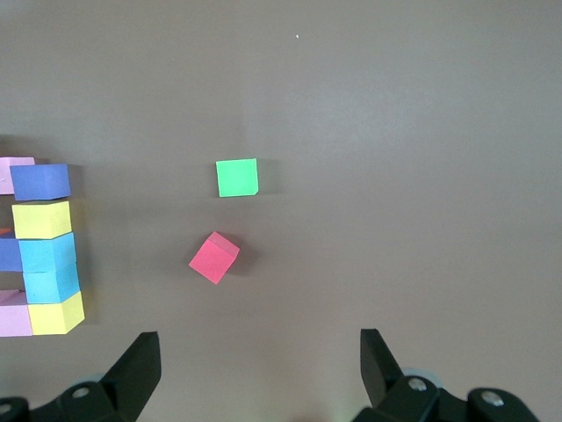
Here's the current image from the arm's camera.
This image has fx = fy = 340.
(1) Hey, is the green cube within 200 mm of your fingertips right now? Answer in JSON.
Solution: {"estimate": false}
